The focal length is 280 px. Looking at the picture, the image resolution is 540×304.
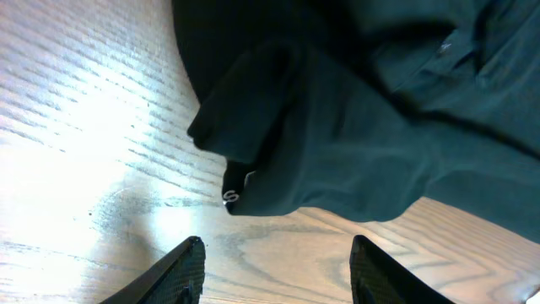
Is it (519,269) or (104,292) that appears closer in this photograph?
(104,292)

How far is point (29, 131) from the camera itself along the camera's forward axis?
5.42 inches

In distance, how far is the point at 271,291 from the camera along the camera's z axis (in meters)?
0.258

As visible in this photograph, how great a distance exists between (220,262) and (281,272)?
0.199 ft

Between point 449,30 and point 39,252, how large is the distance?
0.291 m

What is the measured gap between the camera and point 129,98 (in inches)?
5.67

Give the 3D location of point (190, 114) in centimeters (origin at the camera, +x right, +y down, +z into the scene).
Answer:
(-4.7, -2.2, 15.7)

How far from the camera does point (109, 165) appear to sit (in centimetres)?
15.8

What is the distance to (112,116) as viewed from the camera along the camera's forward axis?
0.146 metres

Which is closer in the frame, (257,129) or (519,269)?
(257,129)

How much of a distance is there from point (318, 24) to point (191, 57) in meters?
0.072

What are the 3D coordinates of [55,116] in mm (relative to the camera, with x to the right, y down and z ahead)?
(-110, -19, 138)

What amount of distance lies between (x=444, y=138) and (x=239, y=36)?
17.0cm

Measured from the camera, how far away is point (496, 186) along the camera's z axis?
10.77 inches

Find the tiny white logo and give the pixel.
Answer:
(232,196)

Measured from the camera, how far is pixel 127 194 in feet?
0.557

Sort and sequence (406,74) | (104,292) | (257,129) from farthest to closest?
1. (104,292)
2. (406,74)
3. (257,129)

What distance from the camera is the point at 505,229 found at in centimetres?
33.4
